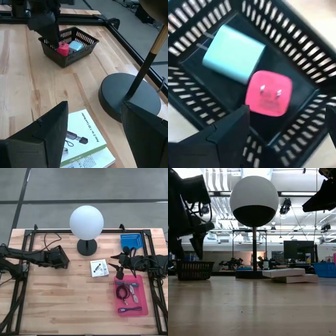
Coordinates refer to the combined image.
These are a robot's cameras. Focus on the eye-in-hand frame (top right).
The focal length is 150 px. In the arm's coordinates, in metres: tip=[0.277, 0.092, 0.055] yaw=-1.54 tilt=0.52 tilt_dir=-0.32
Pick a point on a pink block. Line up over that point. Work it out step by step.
Pink block: pixel (269, 93)
Where the gripper would land: (281, 110)
Gap right in the image ≈ -0.011 m
Gap up in the image ≈ 0.015 m
Image right, in the arm's axes = (cos(yaw), sin(yaw)) = (cos(-1.54), sin(-1.54)) = (0.031, -1.000)
Image up, in the arm's axes = (-sin(yaw), cos(yaw)) = (1.000, 0.031)
Move = gap right × image right + gap up × image up = -0.011 × (0.031, -1.000) + 0.015 × (1.000, 0.031) = (0.015, 0.011) m
Target = tip + move = (0.277, 0.092) + (0.015, 0.011) = (0.292, 0.103) m
Length of the move = √(0.015² + 0.011²) = 0.019 m
Already lined up (within 0.02 m)? 0.019 < 0.02, so yes
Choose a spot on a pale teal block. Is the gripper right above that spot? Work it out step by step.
Pale teal block: pixel (233, 53)
Where the gripper would land: (281, 110)
Gap right in the image ≈ -0.042 m
Gap up in the image ≈ 0.053 m
Image right, in the arm's axes = (cos(yaw), sin(yaw)) = (cos(-1.54), sin(-1.54)) = (0.031, -1.000)
Image up, in the arm's axes = (-sin(yaw), cos(yaw)) = (1.000, 0.031)
Move = gap right × image right + gap up × image up = -0.042 × (0.031, -1.000) + 0.053 × (1.000, 0.031) = (0.052, 0.044) m
Target = tip + move = (0.277, 0.092) + (0.052, 0.044) = (0.329, 0.136) m
Length of the move = √(0.052² + 0.044²) = 0.068 m
Lined up (within 0.02 m)? 0.068 ≥ 0.02, so no
